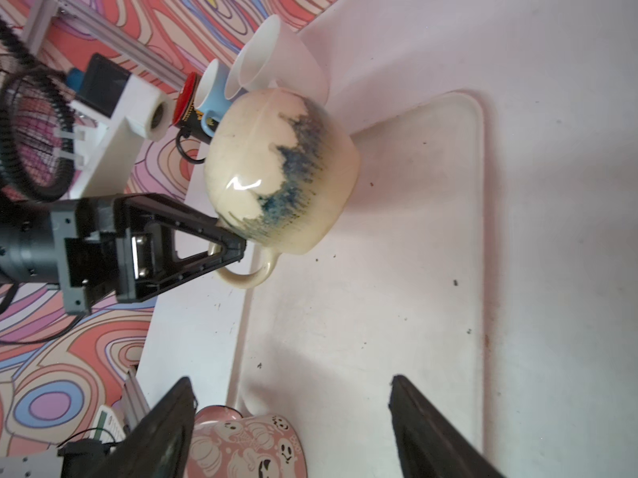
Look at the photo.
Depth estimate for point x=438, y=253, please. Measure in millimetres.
Along the camera's viewing axis, point x=438, y=253 is 216 millimetres out.
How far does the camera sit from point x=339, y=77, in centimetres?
The depth of point x=339, y=77 is 36 centimetres.
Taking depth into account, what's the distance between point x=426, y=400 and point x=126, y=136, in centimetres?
Going straight from point x=426, y=400 to point x=126, y=136 covers 21 centimetres.
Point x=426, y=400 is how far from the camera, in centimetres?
The camera is separated from point x=426, y=400 by 8 centimetres.
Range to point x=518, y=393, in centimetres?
Relative to the camera, point x=518, y=393 sits at a depth of 17 centimetres.
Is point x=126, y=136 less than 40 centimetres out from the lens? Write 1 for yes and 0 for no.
1
